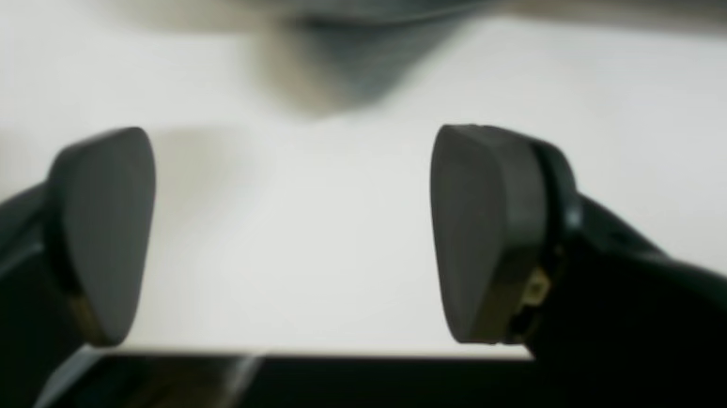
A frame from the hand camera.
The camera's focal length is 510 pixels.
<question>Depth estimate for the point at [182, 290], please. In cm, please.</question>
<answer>20.6</answer>
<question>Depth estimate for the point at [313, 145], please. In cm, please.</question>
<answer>18.1</answer>
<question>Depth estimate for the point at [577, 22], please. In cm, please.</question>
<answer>15.7</answer>
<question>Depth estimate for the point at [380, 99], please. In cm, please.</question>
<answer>17.3</answer>
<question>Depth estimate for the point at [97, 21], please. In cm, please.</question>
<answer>18.0</answer>
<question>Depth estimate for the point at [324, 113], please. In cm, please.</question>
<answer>17.7</answer>
